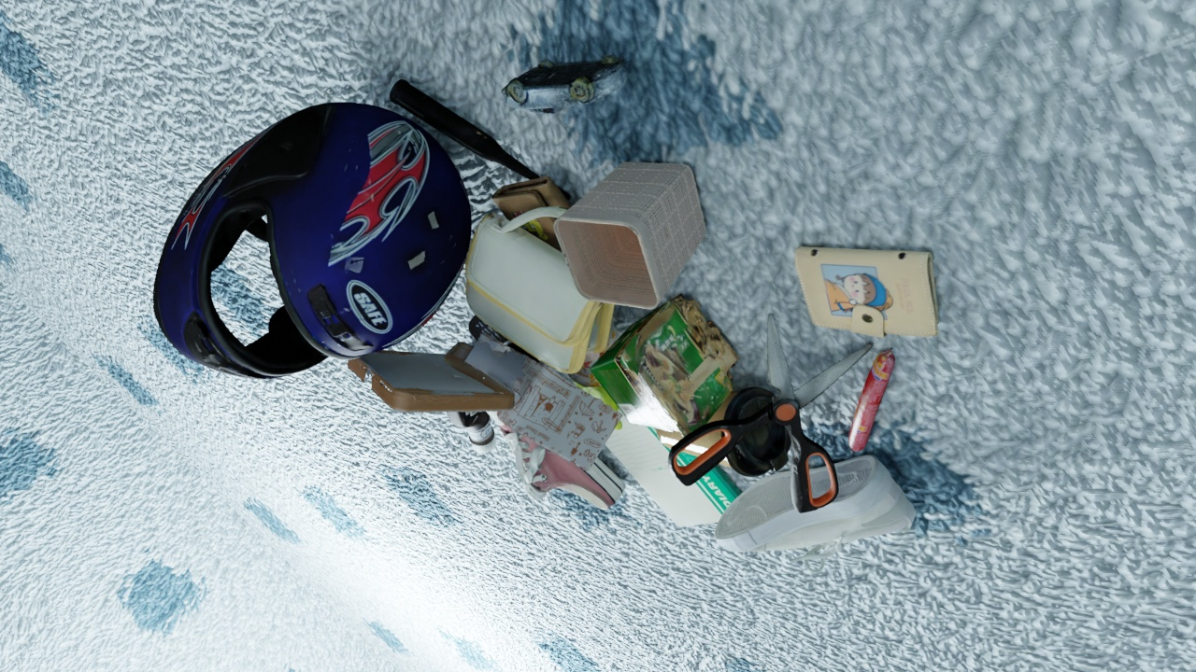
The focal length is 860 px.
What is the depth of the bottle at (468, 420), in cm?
120.1
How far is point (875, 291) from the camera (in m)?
0.721
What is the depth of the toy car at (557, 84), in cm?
74.4
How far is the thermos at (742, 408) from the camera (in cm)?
92.1
